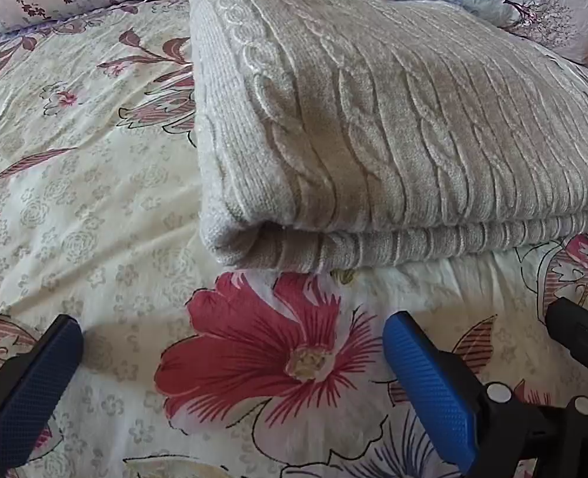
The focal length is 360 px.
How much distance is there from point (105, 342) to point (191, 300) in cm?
3.2

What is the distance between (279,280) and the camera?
12.2 cm

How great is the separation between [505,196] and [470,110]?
3.6cm

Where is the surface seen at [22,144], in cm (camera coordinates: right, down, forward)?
(-13.9, -4.8, 14.4)

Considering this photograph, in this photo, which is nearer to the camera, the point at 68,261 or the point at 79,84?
the point at 68,261

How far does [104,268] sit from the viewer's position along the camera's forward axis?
0.113 meters

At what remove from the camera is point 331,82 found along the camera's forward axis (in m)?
0.109

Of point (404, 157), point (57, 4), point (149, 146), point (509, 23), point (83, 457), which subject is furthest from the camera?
point (509, 23)

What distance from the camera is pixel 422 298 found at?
12.6cm

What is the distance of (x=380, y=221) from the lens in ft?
0.362

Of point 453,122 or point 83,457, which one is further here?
point 453,122

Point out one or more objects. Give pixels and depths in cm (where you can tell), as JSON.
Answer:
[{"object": "grey cable-knit sweater", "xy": [401, 130]}, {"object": "floral bedspread", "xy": [2, 212], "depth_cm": 11.9}]

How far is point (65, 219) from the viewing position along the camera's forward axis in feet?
0.396

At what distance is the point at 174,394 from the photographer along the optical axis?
3.80 inches

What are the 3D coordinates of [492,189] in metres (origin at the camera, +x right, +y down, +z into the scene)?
(0.073, -0.017, 0.117)

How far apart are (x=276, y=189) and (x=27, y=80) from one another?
0.706 feet

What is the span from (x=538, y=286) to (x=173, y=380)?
158 mm

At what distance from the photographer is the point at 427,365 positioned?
0.088 m
